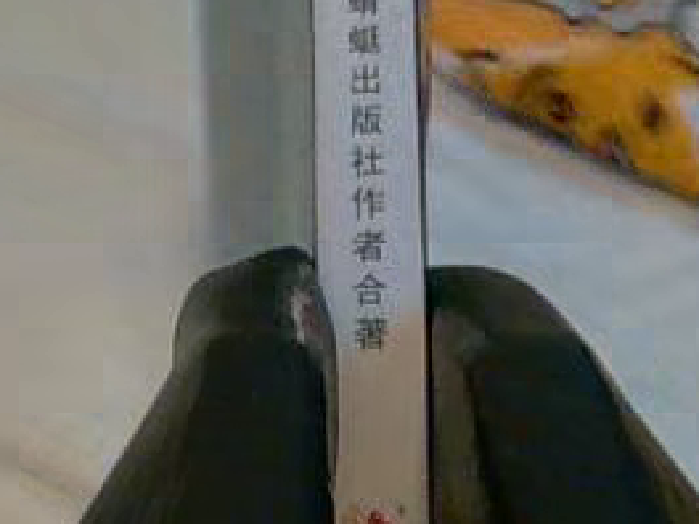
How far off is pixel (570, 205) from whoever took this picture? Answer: 44.6 cm
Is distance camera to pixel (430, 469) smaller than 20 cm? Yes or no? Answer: yes
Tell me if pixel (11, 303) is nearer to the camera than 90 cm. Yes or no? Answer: yes
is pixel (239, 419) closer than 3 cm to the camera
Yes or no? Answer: no
